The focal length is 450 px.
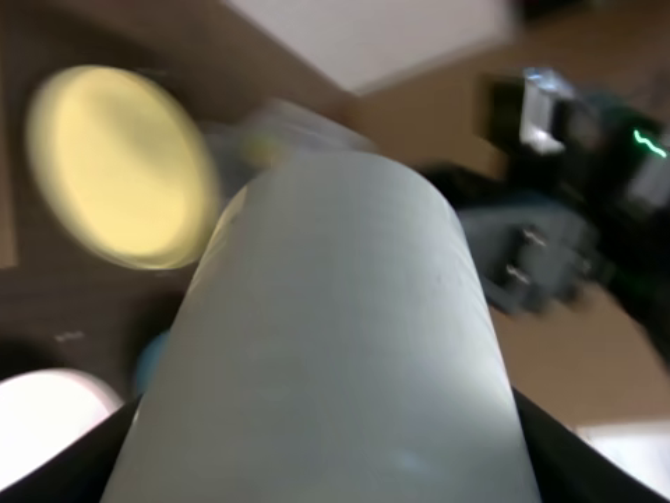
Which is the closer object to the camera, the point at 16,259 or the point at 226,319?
the point at 226,319

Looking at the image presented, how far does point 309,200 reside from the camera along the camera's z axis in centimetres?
9.6

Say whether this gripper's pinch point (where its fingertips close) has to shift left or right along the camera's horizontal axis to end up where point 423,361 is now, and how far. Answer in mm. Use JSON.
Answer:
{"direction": "right", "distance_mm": 18}

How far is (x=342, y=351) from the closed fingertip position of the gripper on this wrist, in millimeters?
33

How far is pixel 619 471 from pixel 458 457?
0.022m

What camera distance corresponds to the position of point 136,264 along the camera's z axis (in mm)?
390

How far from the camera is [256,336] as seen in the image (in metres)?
0.072

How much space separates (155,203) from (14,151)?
128 mm

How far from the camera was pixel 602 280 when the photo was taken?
0.309 meters

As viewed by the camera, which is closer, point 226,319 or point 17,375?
point 226,319

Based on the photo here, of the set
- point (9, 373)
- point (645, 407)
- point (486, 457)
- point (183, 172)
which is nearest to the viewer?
point (486, 457)

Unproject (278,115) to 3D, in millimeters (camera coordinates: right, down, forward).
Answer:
(-63, -151, 500)

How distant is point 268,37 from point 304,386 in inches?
30.42

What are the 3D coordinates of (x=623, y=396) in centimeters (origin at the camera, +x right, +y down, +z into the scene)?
(49.8, 25.0, 79.5)

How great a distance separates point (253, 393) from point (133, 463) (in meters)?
0.019

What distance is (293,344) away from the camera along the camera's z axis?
0.229ft

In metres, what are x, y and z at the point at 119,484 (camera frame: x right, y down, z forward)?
(-0.030, 0.032, 0.061)

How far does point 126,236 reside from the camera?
1.276ft

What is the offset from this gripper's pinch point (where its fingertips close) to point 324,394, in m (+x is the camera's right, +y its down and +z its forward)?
(0.003, -0.014, -0.032)

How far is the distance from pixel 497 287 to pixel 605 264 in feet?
0.382

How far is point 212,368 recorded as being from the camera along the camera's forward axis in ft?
0.229

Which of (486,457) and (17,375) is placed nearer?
(486,457)

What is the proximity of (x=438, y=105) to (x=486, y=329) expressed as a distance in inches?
37.81

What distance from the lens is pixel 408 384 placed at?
6.7 cm

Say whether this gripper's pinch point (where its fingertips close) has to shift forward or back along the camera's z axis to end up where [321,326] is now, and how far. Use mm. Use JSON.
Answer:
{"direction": "back", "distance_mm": 23}

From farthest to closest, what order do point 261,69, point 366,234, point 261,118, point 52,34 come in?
point 261,69, point 261,118, point 52,34, point 366,234

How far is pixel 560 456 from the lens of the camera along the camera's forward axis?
65 millimetres
